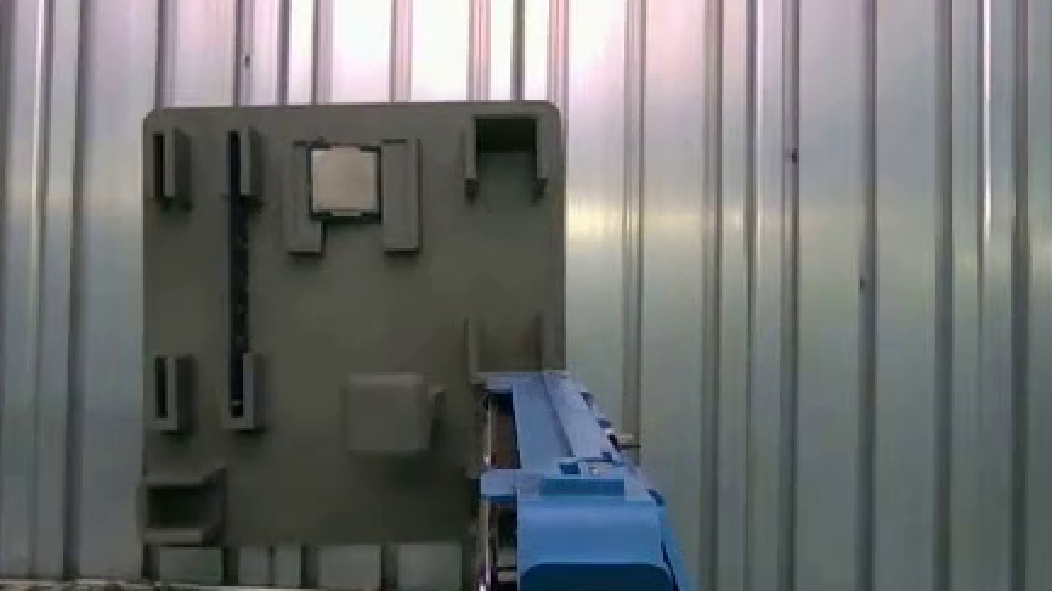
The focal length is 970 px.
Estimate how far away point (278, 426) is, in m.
0.477
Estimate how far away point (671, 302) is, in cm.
49.0
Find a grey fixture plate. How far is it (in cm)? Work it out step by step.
Position in the image: (353, 336)
Edge pixels: (354, 105), (354, 543)
Size in the image = 543 − 105 = 438 px
Physical size ≈ 21.8 cm
Distance from the camera = focal length × physical size / size in the image = 970 × 21.8 / 438 = 48.3 cm
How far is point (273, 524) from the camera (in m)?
0.476
